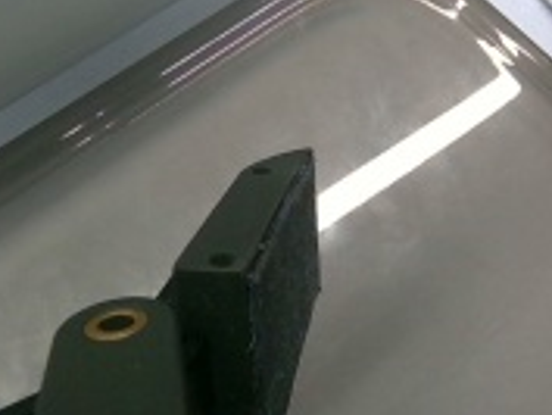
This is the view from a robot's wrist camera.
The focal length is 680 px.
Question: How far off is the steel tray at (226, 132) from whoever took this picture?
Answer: 15.6 cm

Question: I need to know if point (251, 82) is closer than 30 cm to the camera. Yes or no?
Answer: yes

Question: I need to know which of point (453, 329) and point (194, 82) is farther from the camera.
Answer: point (194, 82)

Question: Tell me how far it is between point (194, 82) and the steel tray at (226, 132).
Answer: 1.5 cm

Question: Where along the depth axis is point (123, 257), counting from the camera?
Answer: 14.6 cm

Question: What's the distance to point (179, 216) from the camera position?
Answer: 14.9 cm

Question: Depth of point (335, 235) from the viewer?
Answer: 14.6 cm

